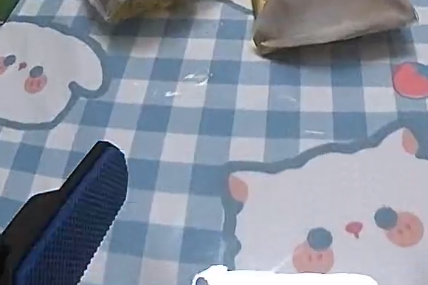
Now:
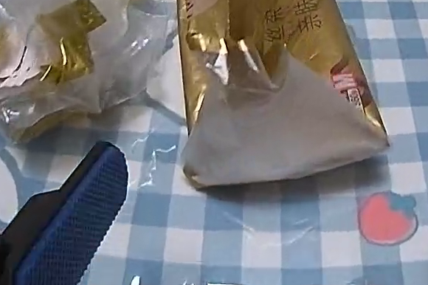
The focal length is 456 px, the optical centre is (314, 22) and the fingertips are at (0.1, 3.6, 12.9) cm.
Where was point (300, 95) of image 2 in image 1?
out of view
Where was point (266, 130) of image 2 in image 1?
out of view
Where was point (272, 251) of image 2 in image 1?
[325, 99]
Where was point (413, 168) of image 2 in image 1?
out of view
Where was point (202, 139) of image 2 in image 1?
[279, 1]
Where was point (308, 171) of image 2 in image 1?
[357, 33]
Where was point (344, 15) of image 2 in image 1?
out of view
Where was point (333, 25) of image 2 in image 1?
out of view
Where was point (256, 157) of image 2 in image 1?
[317, 21]
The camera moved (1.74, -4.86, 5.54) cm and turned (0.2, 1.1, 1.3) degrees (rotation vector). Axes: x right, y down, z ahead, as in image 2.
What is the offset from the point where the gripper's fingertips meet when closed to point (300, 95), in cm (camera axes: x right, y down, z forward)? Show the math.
Same point in image 1: out of view, so can't triangulate
Depth ≈ 13.8 cm
Right of the camera = (x - centre x) × depth / focal length = (300 - 314) × 13.8 / 456 = -0.4 cm
Down from the camera = (y - centre y) × depth / focal length = (95 - 22) × 13.8 / 456 = 2.2 cm
From the fingertips = (right, down, depth) - fingertips = (-0.4, 2.2, 13.8) - (0.1, 3.6, 12.9) = (-0.5, -1.4, 0.9) cm
Is that point where the fingertips would close? maybe
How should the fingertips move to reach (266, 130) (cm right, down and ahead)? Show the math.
Same point in image 1: out of view, so can't triangulate
Depth ≈ 14.6 cm
Right of the camera = (x - centre x) × depth / focal length = (266 - 314) × 14.6 / 456 = -1.5 cm
Down from the camera = (y - centre y) × depth / focal length = (130 - 22) × 14.6 / 456 = 3.5 cm
From the fingertips = (right, down, depth) - fingertips = (-1.5, 3.5, 14.6) - (0.1, 3.6, 12.9) = (-1.6, -0.1, 1.7) cm
Is that point where the fingertips would close? no
